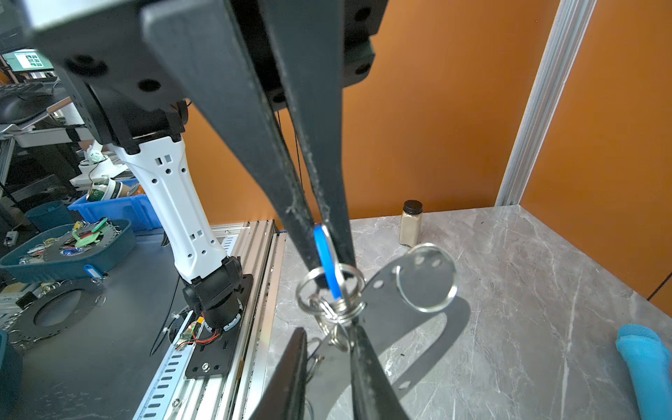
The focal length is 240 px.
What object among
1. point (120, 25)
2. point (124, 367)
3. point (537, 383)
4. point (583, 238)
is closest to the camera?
point (120, 25)

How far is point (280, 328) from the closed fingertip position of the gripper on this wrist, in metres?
0.393

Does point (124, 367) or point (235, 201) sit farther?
point (235, 201)

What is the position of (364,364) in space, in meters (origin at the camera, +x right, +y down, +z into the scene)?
(0.011, 0.046, 0.072)

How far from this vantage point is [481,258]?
0.549 m

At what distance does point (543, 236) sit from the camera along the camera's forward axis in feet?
1.944

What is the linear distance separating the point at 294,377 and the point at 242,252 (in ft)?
1.979

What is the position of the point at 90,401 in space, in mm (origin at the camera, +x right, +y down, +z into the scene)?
(-366, 288, 363)

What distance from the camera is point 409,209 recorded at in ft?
1.829

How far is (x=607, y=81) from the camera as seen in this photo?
1.552 ft

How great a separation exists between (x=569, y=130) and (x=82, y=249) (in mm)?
1205

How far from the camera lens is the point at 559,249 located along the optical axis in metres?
0.554

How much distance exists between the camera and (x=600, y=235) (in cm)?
50.5

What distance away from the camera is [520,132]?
2.079 ft

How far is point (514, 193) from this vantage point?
707 millimetres

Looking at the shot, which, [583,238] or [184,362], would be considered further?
[583,238]

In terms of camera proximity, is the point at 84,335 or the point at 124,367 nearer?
the point at 124,367

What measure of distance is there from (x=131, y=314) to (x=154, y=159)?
38.8 cm

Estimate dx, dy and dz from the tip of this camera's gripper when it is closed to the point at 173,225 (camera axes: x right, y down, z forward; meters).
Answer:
(-0.207, -0.022, 0.225)

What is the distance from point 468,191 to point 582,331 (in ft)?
1.308

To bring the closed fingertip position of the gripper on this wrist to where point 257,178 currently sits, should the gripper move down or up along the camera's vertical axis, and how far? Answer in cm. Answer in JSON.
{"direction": "up", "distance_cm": 5.7}

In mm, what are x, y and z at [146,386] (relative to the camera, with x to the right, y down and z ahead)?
(-289, 275, 375)

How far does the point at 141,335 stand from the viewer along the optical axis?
44.7 cm

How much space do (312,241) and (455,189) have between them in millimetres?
755

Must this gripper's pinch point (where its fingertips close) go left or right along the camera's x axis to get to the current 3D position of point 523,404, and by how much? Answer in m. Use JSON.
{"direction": "right", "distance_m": 0.273}

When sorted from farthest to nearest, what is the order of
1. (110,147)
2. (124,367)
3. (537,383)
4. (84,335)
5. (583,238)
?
(583,238) → (84,335) → (124,367) → (537,383) → (110,147)

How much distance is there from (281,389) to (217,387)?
41.2cm
